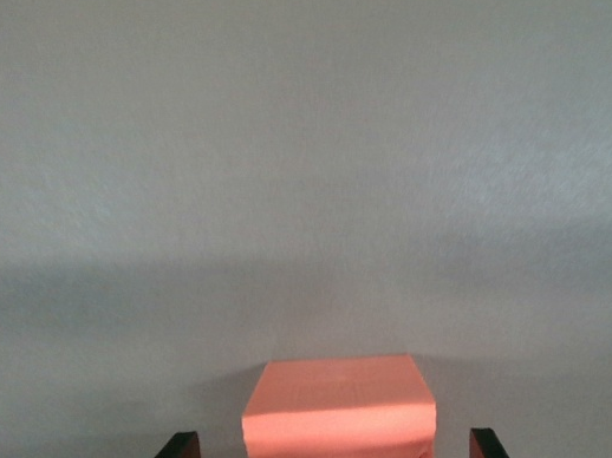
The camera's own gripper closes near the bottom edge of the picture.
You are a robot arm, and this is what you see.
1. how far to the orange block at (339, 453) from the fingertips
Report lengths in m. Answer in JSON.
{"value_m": 0.022}
